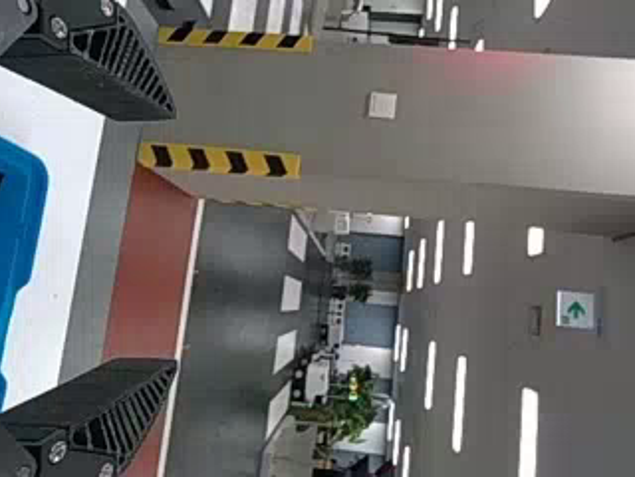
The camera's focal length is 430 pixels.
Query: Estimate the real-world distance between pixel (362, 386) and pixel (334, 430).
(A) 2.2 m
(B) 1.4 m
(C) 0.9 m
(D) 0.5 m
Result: B
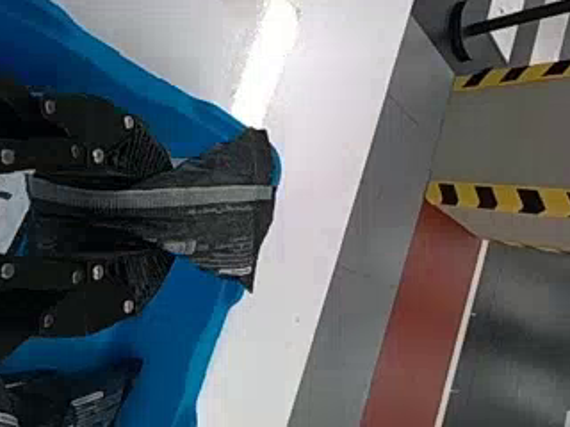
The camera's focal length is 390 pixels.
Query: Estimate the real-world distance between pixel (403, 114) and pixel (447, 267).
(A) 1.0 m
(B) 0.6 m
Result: A
